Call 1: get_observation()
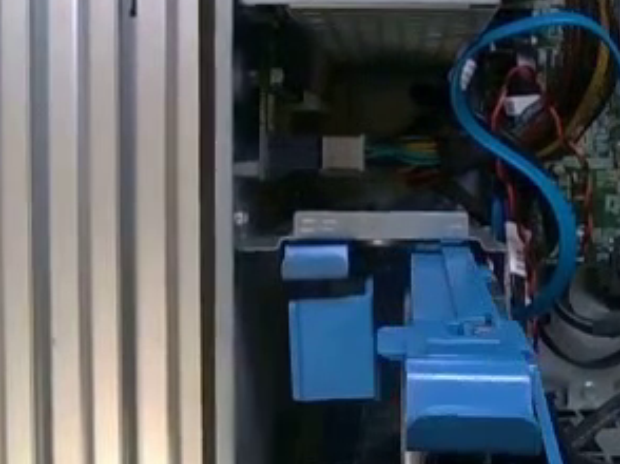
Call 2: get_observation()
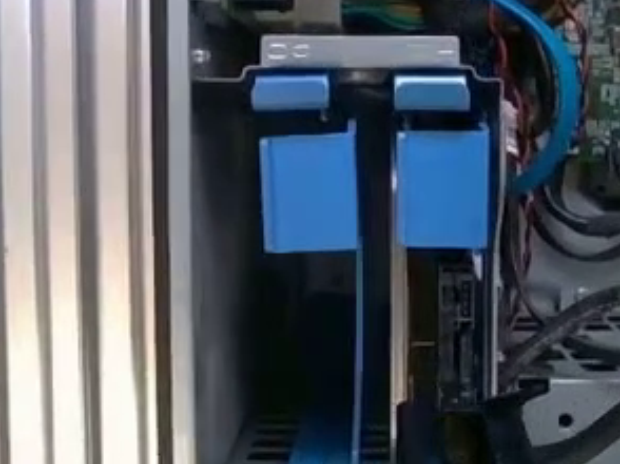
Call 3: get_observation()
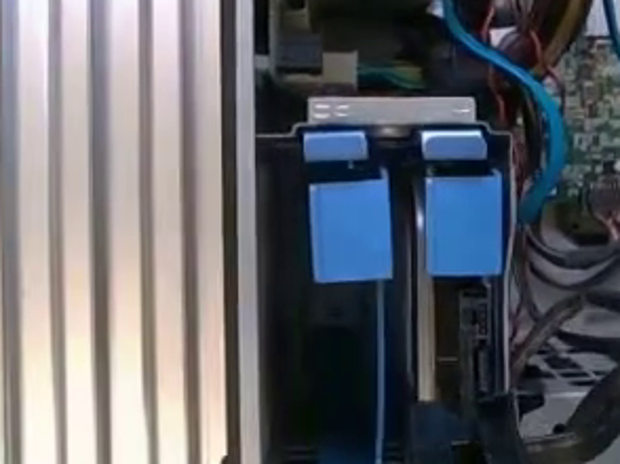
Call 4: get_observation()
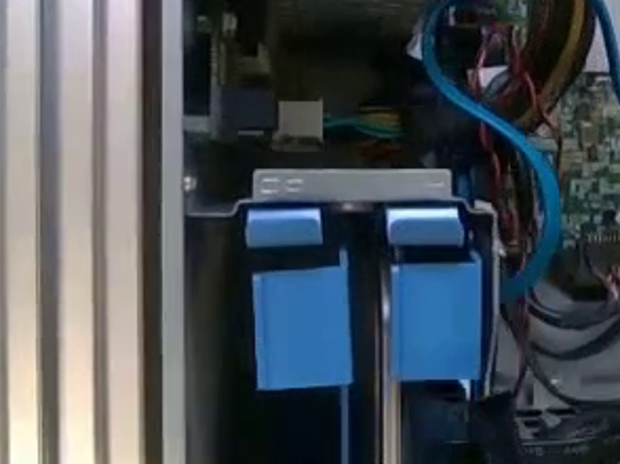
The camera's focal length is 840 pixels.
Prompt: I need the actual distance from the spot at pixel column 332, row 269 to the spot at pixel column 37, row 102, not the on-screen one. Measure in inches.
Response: 7.7 in

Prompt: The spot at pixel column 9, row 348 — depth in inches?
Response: 13.4 in

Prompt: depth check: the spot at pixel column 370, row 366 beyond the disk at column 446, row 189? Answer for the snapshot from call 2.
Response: yes

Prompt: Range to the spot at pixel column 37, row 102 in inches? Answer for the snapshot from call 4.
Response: 13.2 in

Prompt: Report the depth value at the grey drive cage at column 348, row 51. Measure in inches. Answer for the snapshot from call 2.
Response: 7.2 in

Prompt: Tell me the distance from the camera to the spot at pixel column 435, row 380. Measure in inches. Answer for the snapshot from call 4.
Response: 7.5 in

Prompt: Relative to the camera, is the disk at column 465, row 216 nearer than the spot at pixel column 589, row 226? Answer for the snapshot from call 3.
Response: yes

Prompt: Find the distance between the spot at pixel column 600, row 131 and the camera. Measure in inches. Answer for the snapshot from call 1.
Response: 13.1 in

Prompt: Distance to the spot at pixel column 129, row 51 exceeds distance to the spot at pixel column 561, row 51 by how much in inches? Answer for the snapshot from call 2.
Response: 5.1 in

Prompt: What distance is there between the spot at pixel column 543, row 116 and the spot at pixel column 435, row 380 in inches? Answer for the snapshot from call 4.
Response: 4.3 in

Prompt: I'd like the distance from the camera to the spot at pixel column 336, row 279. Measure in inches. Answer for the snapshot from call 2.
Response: 13.0 in

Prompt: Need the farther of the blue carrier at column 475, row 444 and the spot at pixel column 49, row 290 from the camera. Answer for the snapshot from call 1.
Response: the spot at pixel column 49, row 290

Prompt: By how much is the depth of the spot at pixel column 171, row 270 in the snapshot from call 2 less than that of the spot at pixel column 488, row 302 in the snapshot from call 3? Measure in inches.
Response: 1.8 in

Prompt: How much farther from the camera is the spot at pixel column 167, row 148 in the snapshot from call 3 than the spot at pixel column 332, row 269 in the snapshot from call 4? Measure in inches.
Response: 7.2 in

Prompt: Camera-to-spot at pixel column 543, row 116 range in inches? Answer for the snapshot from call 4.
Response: 10.2 in

